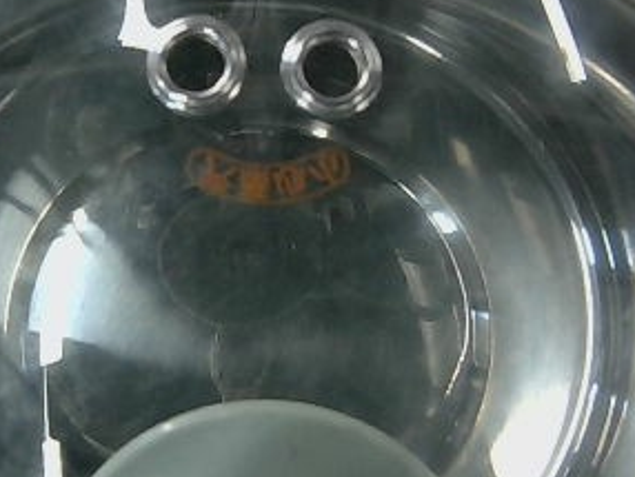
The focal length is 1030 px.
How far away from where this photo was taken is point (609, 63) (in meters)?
0.189

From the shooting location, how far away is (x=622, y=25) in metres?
0.182

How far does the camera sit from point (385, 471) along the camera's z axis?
16.3 centimetres

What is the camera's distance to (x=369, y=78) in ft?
0.685

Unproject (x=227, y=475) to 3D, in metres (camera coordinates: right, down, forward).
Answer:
(-0.014, 0.036, 0.158)

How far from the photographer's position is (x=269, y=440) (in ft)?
0.529

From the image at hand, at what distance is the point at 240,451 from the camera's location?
0.160 metres

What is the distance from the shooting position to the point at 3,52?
0.186 m

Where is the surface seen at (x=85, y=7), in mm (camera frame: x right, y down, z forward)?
(-43, -43, 185)

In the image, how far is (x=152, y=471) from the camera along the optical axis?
160 millimetres

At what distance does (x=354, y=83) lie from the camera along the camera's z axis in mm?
210
